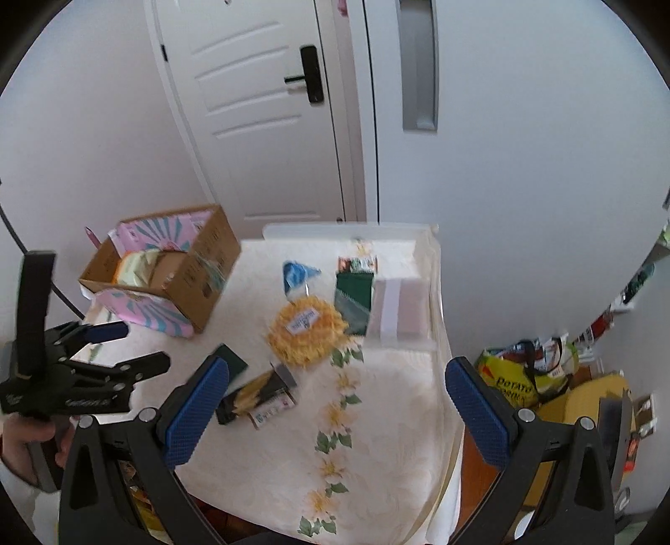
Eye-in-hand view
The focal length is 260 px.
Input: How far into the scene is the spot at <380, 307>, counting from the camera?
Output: It's about 11.4 in away.
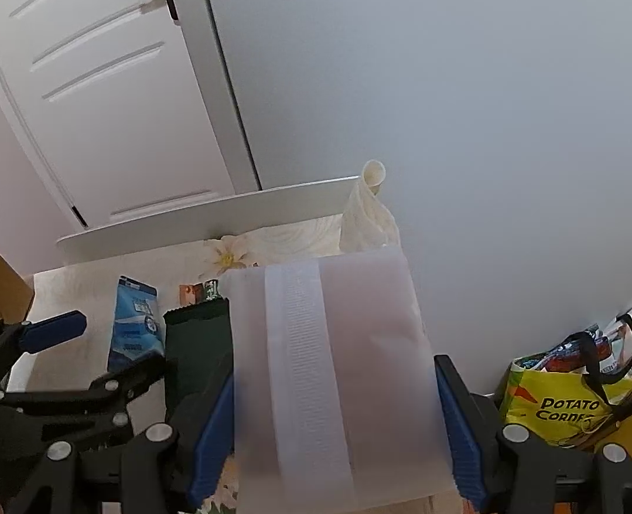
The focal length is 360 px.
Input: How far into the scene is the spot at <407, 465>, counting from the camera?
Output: It's about 3.2 in away.
